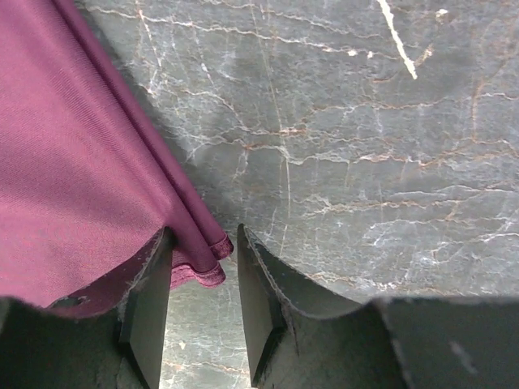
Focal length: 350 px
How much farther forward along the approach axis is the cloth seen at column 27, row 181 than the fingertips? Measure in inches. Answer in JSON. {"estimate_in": 0.5}
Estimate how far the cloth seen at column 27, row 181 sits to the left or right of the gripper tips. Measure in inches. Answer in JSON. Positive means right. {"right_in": -2.8}
